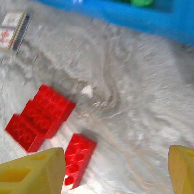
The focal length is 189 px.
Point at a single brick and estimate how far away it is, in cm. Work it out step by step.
Position in the image: (79, 154)
Endpoints: (64, 185), (85, 137)
Size in pixels = sqrt((85 - 64)^2 + (185 - 137)^2) = 52 px
True size ≈ 6.6 cm
Distance = focal length * true size / size in pixels = 189 * 6.6 / 52 = 24.0 cm
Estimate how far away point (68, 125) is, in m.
0.284
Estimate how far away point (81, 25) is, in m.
0.329
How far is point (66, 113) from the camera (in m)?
0.279
